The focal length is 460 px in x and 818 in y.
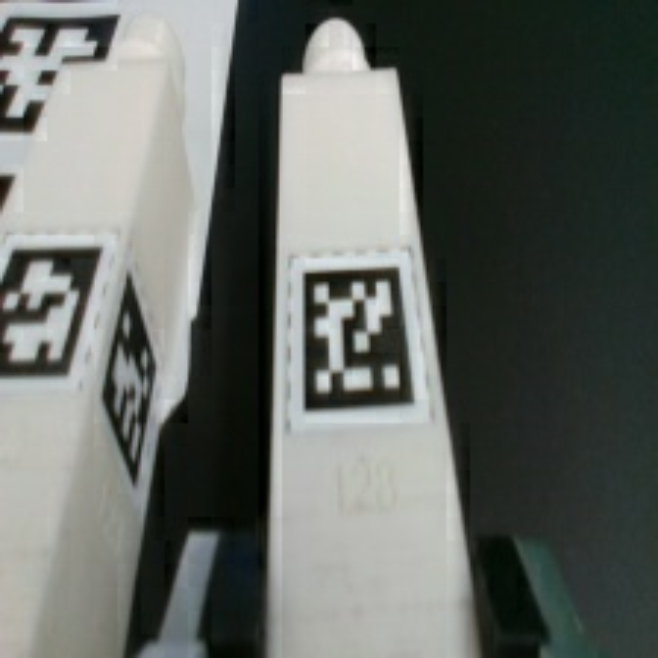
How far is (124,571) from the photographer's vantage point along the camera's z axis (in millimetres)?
95

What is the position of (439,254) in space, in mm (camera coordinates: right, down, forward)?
(31, -12, 138)

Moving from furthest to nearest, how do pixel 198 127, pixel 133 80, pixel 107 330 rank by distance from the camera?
pixel 198 127
pixel 133 80
pixel 107 330

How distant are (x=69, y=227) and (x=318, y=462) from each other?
6.6 cm

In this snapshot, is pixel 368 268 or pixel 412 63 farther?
pixel 412 63

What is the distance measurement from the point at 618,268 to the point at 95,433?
13.6cm

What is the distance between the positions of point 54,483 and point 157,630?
0.100 ft

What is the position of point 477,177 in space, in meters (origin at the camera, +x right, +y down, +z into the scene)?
(0.047, -0.027, 0.151)

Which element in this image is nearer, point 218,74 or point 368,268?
point 368,268

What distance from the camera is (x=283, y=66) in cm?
18.1

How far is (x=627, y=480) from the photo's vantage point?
4.23 inches

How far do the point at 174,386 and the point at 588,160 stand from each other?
5.32 inches

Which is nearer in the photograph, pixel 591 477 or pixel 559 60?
pixel 591 477

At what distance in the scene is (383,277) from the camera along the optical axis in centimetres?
8.9

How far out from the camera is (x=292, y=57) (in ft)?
0.600

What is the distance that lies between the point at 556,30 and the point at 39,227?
182mm

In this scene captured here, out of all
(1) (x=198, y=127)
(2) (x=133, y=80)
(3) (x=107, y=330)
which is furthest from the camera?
(1) (x=198, y=127)

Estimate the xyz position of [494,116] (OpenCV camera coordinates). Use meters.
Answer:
(0.057, -0.041, 0.164)

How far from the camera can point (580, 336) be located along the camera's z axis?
0.125 metres

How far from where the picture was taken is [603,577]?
99mm

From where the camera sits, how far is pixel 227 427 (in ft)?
0.380

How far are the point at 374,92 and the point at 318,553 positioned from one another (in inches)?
2.74

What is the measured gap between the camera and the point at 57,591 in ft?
0.237
